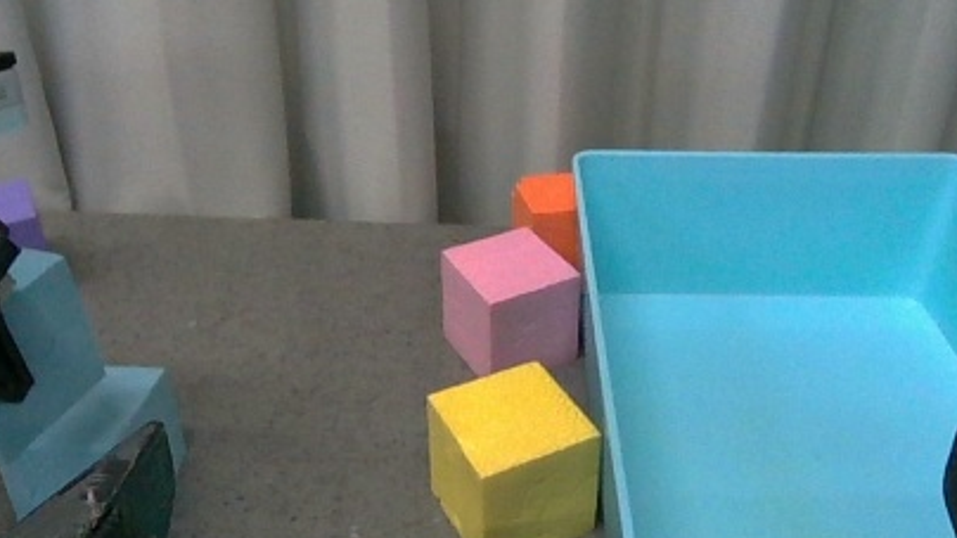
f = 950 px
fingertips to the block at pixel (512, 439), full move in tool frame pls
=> right 13 millimetres, down 212 millimetres, forward 235 millimetres
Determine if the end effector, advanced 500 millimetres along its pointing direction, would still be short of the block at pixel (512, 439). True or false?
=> false
